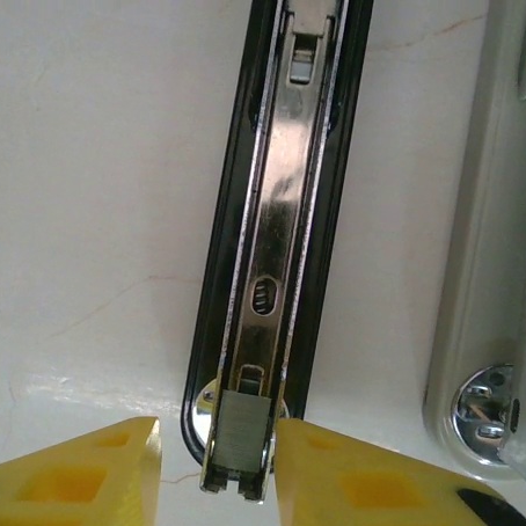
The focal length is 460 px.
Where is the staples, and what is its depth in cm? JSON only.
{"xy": [245, 450], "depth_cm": 10.8}
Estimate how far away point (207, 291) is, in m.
0.139
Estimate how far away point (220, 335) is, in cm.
13.7
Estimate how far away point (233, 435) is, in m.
0.109
